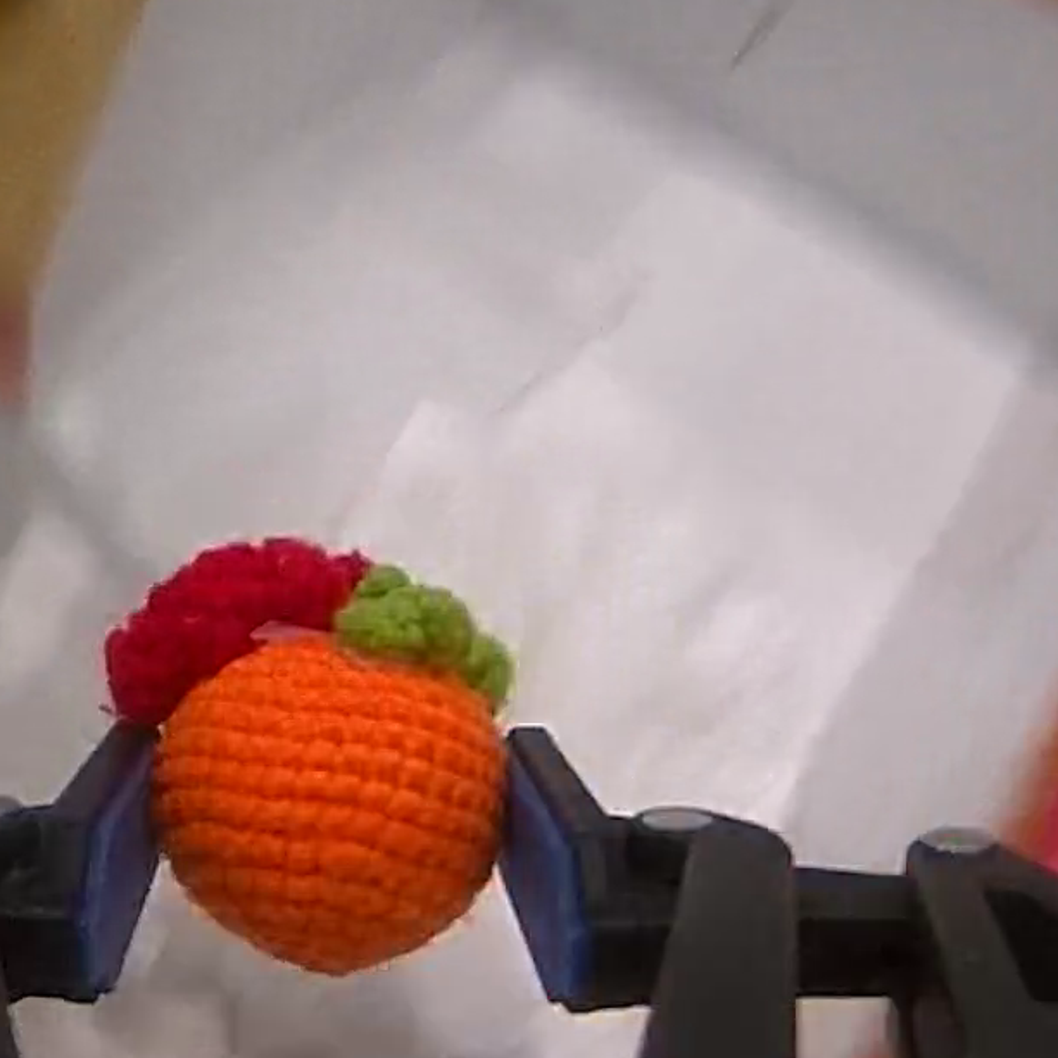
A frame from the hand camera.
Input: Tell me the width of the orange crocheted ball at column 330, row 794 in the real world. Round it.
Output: About 3 cm.
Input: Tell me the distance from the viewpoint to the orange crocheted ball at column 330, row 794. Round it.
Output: About 11 cm.
